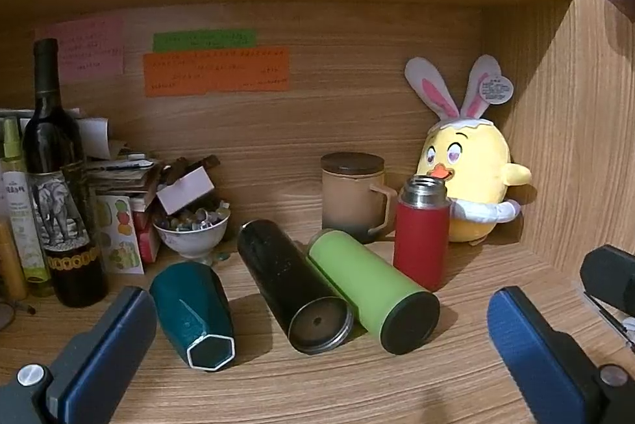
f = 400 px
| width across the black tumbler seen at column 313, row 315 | 2.3 inches. |
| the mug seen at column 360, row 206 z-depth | 21.4 inches. |
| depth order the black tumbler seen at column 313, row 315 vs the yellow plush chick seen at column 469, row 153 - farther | The yellow plush chick. |
